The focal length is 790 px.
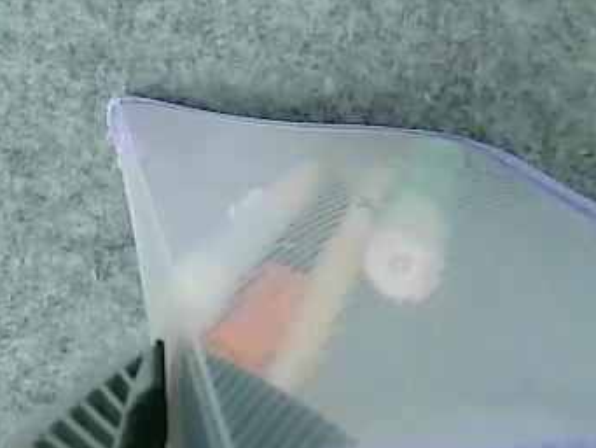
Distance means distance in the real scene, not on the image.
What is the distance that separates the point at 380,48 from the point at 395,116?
25 millimetres

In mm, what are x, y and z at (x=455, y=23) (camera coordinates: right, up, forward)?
(56, 71, 290)

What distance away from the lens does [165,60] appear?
0.890 ft

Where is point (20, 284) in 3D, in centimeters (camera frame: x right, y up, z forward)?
(-9.4, -2.0, 26.1)

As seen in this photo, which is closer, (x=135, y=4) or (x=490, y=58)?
(x=135, y=4)

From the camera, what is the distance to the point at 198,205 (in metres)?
0.213

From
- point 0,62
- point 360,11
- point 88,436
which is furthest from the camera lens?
point 360,11

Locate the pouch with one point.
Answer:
(425,343)

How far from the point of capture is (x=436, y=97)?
28.8 centimetres

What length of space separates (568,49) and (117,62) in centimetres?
16.2

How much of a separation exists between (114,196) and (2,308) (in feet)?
0.175

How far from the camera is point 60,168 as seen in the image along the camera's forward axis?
10.40 inches

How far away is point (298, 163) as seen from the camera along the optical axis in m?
0.252

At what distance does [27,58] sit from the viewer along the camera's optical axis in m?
0.263

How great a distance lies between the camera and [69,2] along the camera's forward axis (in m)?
0.266

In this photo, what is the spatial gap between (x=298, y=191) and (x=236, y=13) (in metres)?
0.079

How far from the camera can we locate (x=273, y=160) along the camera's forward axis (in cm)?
24.9

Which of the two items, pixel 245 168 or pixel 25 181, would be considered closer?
pixel 245 168
